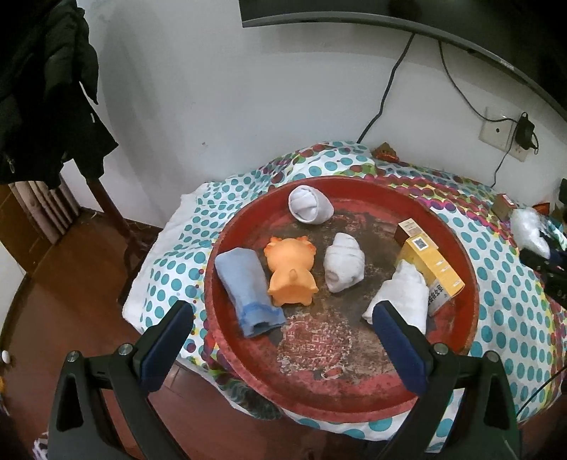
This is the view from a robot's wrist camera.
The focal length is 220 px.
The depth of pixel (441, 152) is 38 cm.
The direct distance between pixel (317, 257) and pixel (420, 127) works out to 38 cm.
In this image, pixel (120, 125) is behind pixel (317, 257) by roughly 34 cm.
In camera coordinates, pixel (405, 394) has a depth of 14 cm.
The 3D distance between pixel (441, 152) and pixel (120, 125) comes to 110 cm.
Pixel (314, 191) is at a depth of 29 cm.
